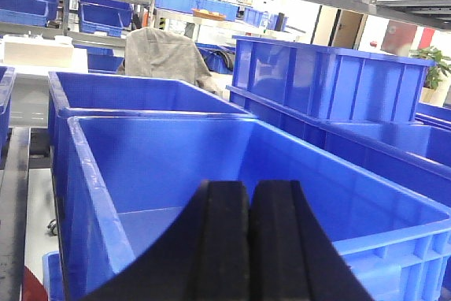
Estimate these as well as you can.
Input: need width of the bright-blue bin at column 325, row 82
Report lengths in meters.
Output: 0.153 m
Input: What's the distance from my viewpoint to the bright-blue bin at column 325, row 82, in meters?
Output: 0.833 m
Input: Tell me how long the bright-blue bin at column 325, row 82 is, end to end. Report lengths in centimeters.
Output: 49.7 cm
